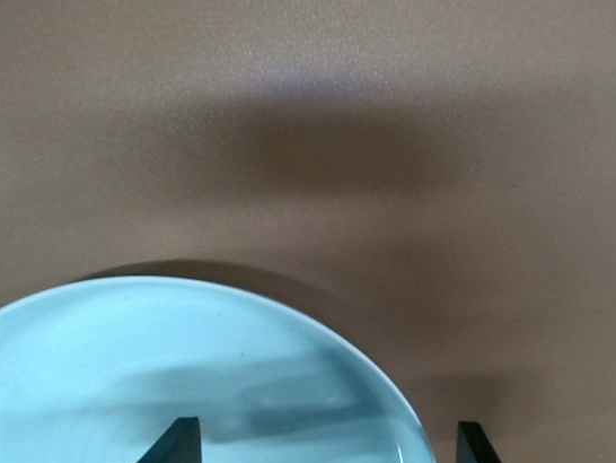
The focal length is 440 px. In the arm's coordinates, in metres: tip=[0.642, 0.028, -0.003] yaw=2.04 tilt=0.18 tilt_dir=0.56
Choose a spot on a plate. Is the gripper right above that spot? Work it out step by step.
Plate: at (317, 452)
Where the gripper would land: (332, 431)
Error right in the picture: about -0.007 m
Error up in the picture: about -0.009 m
Picture right, in the arm's axes = (cos(yaw), sin(yaw)) = (cos(2.04), sin(2.04)) = (-0.452, 0.892)
Picture up, in the arm's axes = (-sin(yaw), cos(yaw)) = (-0.892, -0.452)
Move = error right * picture right + error up * picture up = -0.007 * (-0.452, 0.892) + (-0.009) * (-0.892, -0.452) = (0.011, -0.002) m
Goal = tip + move = (0.642, 0.028) + (0.011, -0.002) = (0.653, 0.026) m
Length of the move = sqrt(0.011^2 + (-0.002)^2) = 0.011 m
Lined up (within 0.02 m)? 0.011 < 0.02, so yes
